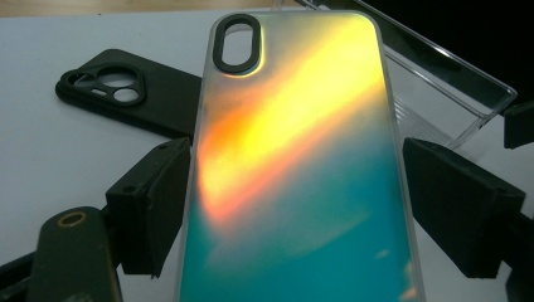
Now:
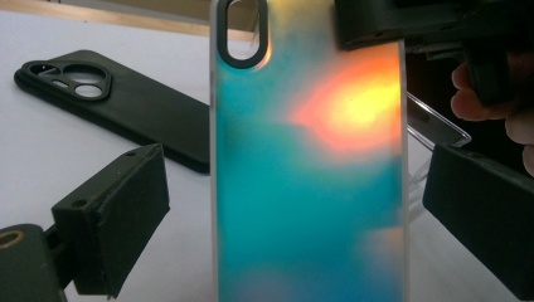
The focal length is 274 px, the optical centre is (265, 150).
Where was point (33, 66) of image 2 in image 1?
[69, 76]
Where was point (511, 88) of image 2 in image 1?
out of view
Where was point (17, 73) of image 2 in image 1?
[57, 87]
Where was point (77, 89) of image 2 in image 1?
[115, 95]
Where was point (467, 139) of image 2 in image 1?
[513, 95]
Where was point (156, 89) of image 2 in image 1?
[187, 82]
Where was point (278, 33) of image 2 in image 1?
moved
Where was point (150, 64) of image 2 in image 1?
[173, 53]
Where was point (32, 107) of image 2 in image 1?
[79, 119]
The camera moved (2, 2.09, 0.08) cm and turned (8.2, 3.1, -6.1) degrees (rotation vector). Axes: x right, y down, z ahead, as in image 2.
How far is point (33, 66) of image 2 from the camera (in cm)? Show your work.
In image 1: (69, 76)
Lens distortion: small
Corrected for the turn = (69, 76) rotated by (-8.2, -3.1, 6.1) degrees = (60, 94)
Parallax in y = 94 - 66 = 28 px
Pixels from centre = 94 - 150 = -56 px
Depth = (focal length · move down - pixels from centre · move ahead) / parallax = (274 · 2.09 - (-56) · 0.08) / 28 = (572.66 - (-4.48)) / 28 = 577.14 / 28 = 20.6 cm
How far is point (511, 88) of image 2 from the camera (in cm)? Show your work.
In image 1: out of view, so can't triangulate
Estimated depth ≈ 13.4 cm
